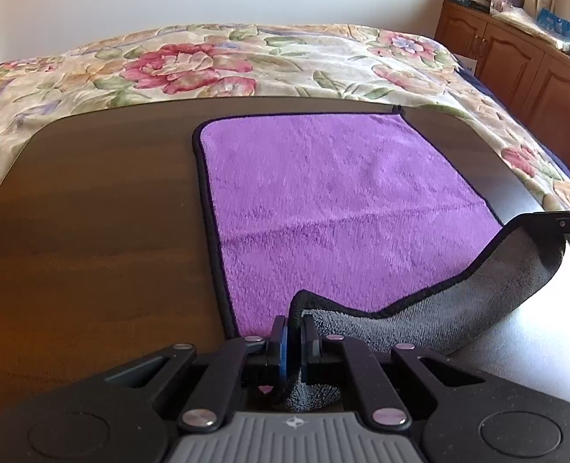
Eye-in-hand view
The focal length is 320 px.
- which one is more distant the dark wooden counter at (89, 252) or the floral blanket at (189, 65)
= floral blanket
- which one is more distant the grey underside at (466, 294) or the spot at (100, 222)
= spot at (100, 222)
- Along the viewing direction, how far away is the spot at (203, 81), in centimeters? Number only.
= 47.8
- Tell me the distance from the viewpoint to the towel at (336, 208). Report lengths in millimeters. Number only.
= 260
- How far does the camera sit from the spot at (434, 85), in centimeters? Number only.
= 58.4
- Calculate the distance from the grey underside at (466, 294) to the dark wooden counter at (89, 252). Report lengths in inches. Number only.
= 10.9
